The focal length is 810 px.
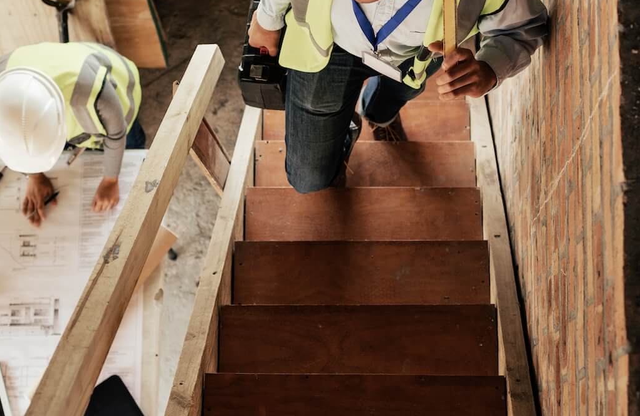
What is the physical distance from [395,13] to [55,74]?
6.43 feet

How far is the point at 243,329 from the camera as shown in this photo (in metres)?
3.38

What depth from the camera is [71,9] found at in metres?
4.88

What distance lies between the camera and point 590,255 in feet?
6.79

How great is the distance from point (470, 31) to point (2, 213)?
2.51 meters

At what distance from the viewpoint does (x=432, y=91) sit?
15.6 feet

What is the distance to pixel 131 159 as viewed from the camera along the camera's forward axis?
4101mm

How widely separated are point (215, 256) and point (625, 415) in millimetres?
2136

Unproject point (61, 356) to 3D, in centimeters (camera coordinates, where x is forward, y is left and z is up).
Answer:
(207, 66, -38)

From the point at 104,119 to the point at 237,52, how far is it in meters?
1.89

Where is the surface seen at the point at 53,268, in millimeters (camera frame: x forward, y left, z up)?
(3867, 1276, -287)

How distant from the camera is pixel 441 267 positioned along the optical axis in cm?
352

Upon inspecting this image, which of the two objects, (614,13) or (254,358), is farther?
(254,358)

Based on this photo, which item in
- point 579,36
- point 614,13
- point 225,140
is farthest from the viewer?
point 225,140

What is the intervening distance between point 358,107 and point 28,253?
5.95 ft

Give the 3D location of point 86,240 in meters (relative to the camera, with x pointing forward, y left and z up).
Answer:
(3.91, 1.13, -0.16)

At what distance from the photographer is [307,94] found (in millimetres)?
3273

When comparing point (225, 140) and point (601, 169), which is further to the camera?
point (225, 140)

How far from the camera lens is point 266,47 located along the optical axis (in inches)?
124

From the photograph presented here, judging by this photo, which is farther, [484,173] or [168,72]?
[168,72]

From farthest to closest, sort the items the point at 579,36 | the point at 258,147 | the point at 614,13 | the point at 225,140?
the point at 225,140 > the point at 258,147 > the point at 579,36 > the point at 614,13

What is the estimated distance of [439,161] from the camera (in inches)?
165

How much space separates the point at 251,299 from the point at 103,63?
1420mm
